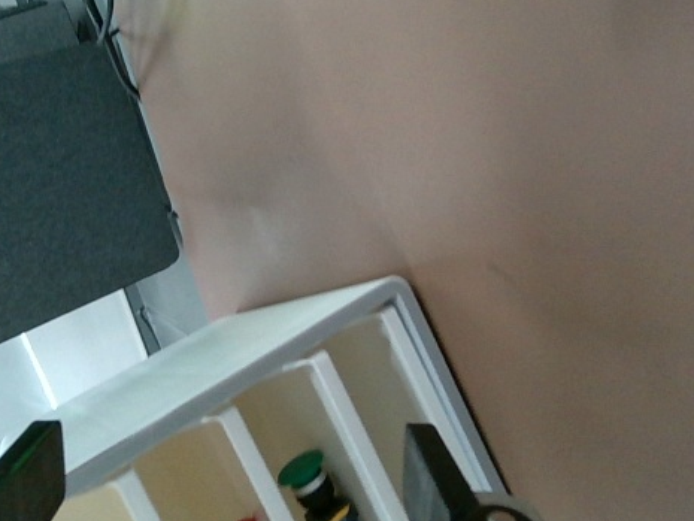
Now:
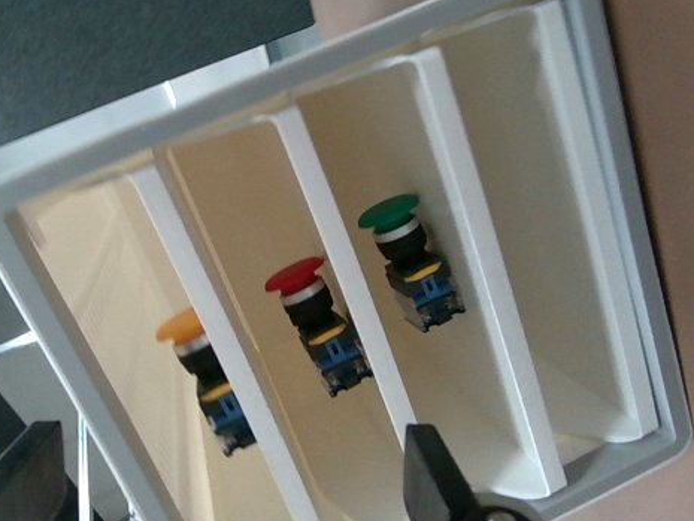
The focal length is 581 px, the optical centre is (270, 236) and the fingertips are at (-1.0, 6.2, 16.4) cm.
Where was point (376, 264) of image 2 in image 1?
[300, 516]
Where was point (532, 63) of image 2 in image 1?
[385, 345]
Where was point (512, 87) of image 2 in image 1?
[375, 363]
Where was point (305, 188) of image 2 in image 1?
[246, 466]
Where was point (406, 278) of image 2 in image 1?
out of view
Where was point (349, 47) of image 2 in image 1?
[267, 360]
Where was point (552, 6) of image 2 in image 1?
[391, 312]
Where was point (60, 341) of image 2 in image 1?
out of view
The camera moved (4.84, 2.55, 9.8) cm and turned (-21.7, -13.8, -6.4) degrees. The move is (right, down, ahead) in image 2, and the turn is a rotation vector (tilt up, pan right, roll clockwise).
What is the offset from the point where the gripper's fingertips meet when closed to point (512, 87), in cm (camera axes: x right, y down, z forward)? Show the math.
Same point in image 1: (375, 363)
Lens distortion: small
Without the rotation = (375, 363) rotated by (21.7, 13.8, 6.4) degrees = (524, 161)
Disparity in y = 161 - 87 = 74 px
Pixels from centre = 161 - 236 = -75 px
Depth = (focal length * move down - pixels from centre * move ahead) / disparity = (581 * 2.55 - (-75) * 9.8) / 74 = (1481.55 - (-735)) / 74 = 2216.55 / 74 = 30.0 cm
Right of the camera = (x - centre x) * depth / focal length = (512 - 270) * 30.0 / 581 = 12.5 cm
Down from the camera = (y - centre y) * depth / focal length = (87 - 236) * 30.0 / 581 = -7.7 cm
From the fingertips = (right, down, depth) - fingertips = (12.5, -7.7, 30.0) - (-1.0, 6.2, 16.4) = (13.5, -13.9, 13.6) cm
Is that point where the fingertips would close? no
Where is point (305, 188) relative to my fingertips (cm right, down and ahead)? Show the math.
Same point in image 1: (246, 466)
Lens distortion: small
Without the rotation = (246, 466) rotated by (21.7, 13.8, 6.4) degrees = (373, 240)
Disparity in x = 373 - 305 = 68 px
Pixels from centre = 373 - 270 = 103 px
Depth = (focal length * move right - pixels from centre * move ahead) / disparity = (581 * 4.84 - 103 * 9.8) / 68 = (2812.04 - 1009.4) / 68 = 1802.64 / 68 = 26.5 cm
Right of the camera = (x - centre x) * depth / focal length = (305 - 270) * 26.5 / 581 = 1.6 cm
Down from the camera = (y - centre y) * depth / focal length = (188 - 236) * 26.5 / 581 = -2.2 cm
From the fingertips = (right, down, depth) - fingertips = (1.6, -2.2, 26.5) - (-1.0, 6.2, 16.4) = (2.6, -8.4, 10.1) cm
Is that point where the fingertips would close? no
